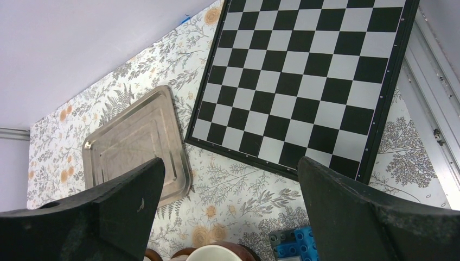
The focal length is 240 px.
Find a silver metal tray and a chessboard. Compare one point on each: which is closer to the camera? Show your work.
Silver metal tray: pixel (139, 137), depth ≈ 55.7 cm
Chessboard: pixel (296, 92), depth ≈ 36.1 cm
Depths: 36.1 < 55.7
Closer to the camera: chessboard
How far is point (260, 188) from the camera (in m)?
0.390
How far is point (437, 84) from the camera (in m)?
0.292
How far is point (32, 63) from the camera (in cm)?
57.6
